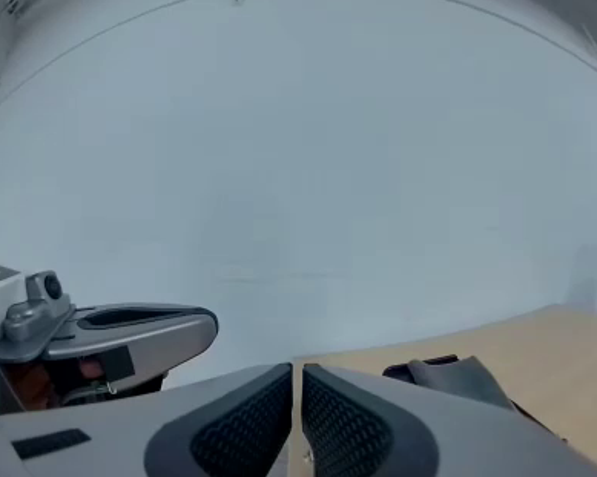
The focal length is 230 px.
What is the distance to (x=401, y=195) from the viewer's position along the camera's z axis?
1.977ft

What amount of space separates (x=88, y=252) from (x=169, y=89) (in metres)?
0.595

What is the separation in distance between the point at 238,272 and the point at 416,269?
485 mm

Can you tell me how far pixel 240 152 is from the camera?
0.614 metres

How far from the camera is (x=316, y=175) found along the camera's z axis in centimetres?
60.9

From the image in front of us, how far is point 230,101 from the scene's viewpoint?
0.618 m

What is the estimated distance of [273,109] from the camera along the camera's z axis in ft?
2.021

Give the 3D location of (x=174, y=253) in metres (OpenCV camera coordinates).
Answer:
(-0.351, 0.042, 0.609)

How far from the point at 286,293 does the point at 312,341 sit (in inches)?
5.88

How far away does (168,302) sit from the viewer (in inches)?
23.86

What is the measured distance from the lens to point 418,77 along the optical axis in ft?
2.019

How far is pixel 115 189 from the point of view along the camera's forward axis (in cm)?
61.8

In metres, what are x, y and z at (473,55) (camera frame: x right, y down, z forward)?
(0.656, -0.697, 0.617)

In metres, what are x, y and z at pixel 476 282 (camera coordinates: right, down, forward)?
(0.533, 0.131, 0.585)

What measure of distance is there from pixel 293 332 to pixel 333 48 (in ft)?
2.862

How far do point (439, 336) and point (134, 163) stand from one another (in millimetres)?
1046

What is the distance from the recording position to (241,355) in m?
0.593

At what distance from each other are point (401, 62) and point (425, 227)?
55.0 cm
